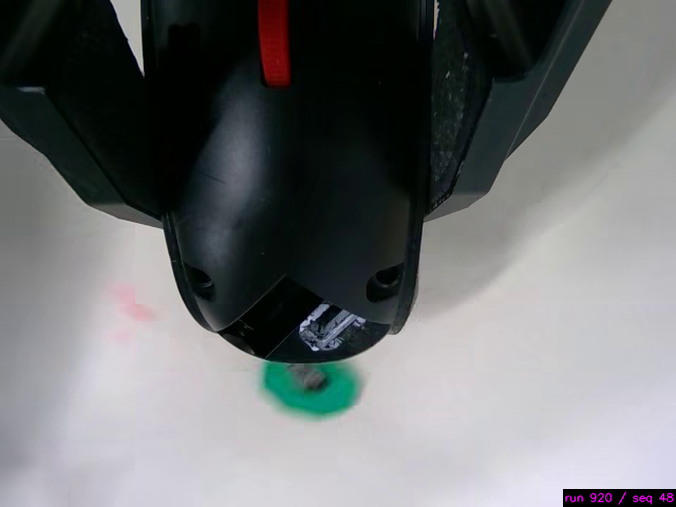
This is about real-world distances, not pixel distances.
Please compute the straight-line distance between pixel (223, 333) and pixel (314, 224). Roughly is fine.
4 centimeters

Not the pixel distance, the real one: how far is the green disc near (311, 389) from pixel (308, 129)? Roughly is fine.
16 centimeters

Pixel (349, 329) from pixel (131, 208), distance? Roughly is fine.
5 centimeters

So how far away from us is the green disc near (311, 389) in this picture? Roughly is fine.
21 centimeters

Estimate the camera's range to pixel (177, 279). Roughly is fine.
10 centimeters

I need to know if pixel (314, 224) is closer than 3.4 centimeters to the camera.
no

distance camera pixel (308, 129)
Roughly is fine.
8 centimeters

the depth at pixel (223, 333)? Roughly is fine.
11 centimeters

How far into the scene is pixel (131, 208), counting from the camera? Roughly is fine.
8 centimeters

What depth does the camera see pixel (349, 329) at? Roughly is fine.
10 centimeters

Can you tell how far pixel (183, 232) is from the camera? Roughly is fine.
9 centimeters

